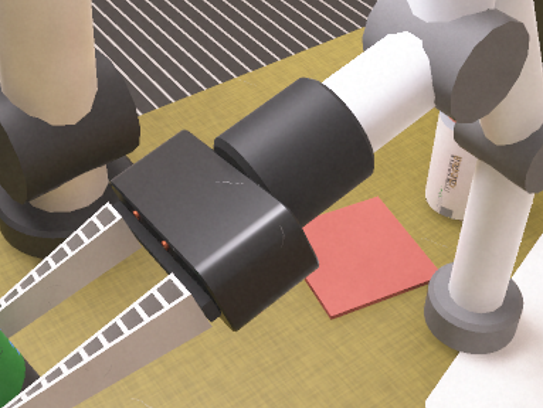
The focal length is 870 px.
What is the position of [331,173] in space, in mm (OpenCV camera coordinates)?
(27, -14, 399)

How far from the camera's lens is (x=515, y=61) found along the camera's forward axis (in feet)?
1.42

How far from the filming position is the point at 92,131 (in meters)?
0.70

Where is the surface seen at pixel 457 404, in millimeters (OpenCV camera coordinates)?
(138, 149, 661)

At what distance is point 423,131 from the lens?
898mm

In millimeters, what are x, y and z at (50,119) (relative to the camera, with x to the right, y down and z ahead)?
(-173, -66, 678)

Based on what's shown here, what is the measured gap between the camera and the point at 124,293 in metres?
0.73

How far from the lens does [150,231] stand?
410 mm

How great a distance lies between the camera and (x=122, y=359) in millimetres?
363

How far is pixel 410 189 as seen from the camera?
0.83 m

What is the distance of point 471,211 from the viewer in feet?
2.05

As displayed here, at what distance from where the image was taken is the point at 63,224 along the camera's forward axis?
742 millimetres
